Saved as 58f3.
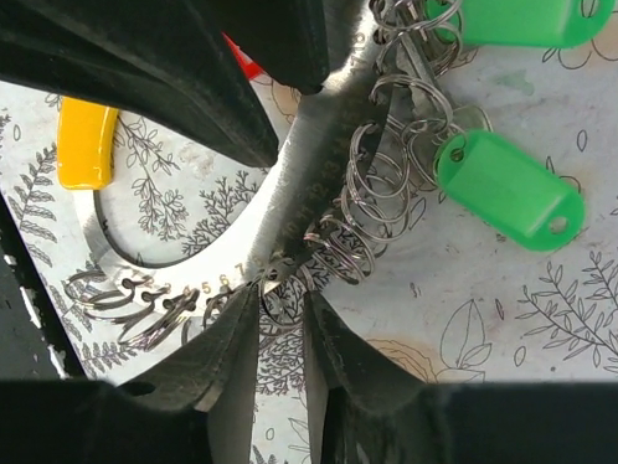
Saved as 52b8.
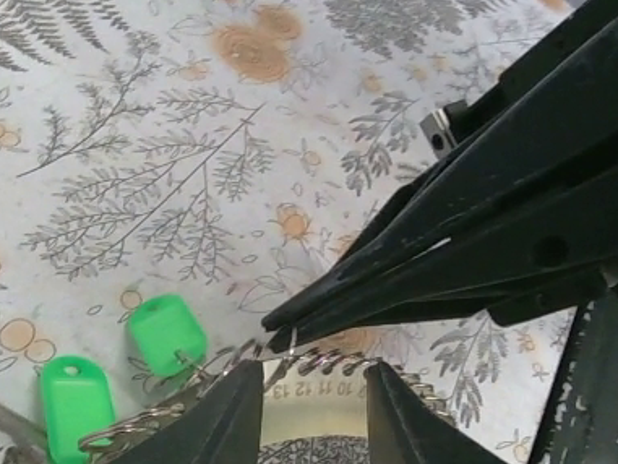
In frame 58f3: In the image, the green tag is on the right.
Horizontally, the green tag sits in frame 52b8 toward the left.
